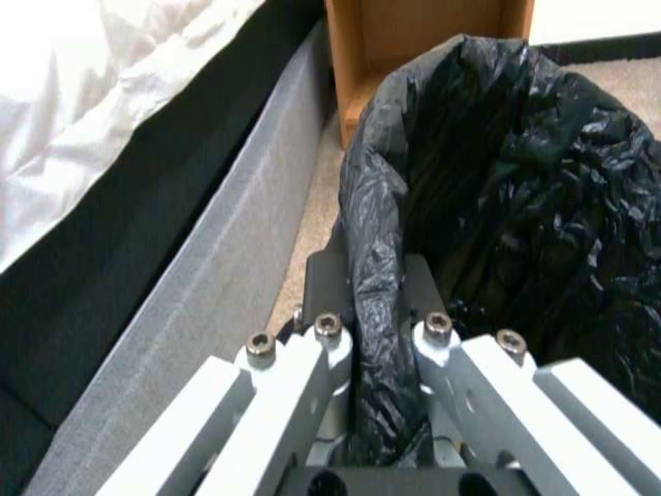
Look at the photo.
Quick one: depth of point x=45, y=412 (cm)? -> 28.6 centimetres
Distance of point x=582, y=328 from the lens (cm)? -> 20.7 centimetres
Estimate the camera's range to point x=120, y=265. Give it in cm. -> 34.6 centimetres
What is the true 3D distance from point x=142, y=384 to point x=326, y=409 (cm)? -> 31.6 centimetres
